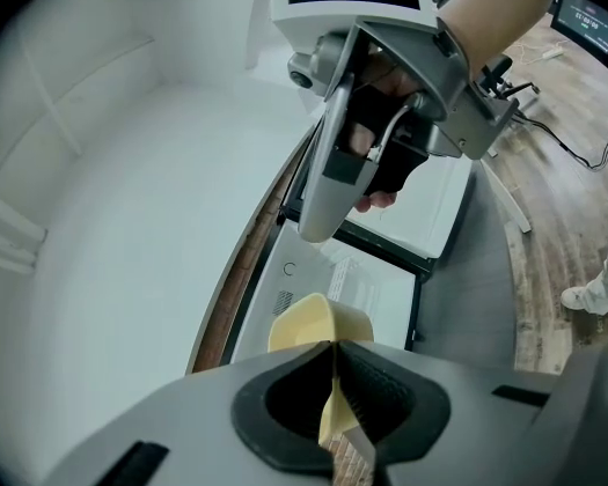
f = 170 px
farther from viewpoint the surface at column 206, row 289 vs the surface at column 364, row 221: The surface at column 206, row 289
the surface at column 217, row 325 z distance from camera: 78.4 cm
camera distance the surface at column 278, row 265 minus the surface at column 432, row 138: 51.9 cm
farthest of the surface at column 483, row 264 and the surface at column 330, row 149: The surface at column 483, row 264
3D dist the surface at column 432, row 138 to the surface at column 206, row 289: 87.1 cm
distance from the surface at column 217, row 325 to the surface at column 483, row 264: 106.6 cm
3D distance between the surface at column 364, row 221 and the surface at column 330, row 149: 34.7 cm
